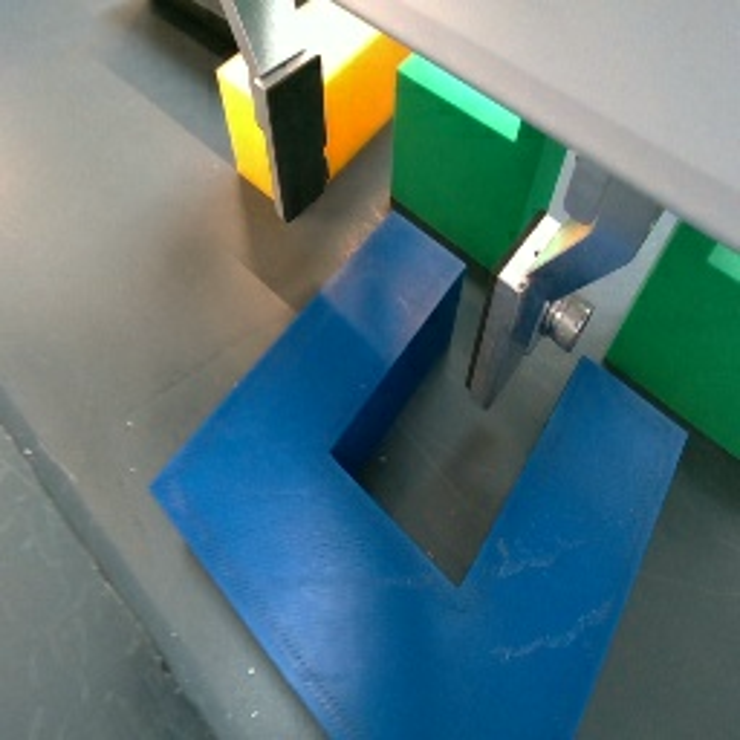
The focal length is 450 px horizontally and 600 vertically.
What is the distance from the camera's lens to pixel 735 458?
0.147 m

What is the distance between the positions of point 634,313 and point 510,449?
5.2 centimetres

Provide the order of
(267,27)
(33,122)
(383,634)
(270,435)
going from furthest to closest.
1. (33,122)
2. (267,27)
3. (270,435)
4. (383,634)

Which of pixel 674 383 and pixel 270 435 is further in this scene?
pixel 674 383

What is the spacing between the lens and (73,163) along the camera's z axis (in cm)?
21.4

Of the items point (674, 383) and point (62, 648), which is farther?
point (674, 383)

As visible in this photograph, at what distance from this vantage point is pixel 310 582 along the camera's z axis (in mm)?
102

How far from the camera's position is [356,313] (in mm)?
135

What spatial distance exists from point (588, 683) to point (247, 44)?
6.27 inches

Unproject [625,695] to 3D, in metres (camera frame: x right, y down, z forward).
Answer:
(0.070, 0.065, 0.119)

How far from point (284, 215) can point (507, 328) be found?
3.83 inches

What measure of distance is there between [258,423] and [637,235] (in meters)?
0.094

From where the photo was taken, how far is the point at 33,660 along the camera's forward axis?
0.102m

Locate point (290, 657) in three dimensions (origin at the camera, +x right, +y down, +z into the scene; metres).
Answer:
(-0.015, 0.046, 0.096)

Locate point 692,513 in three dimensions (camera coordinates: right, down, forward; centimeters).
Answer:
(10.3, 3.4, 13.9)

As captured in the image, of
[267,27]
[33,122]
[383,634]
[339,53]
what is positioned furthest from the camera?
[33,122]

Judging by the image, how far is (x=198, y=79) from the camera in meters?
0.242

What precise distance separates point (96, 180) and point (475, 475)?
0.639 feet

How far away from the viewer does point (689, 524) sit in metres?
0.138

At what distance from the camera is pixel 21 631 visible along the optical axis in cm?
10.5

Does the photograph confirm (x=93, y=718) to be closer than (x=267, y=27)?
Yes

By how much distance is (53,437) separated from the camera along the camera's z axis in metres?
0.152

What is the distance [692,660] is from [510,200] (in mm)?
117
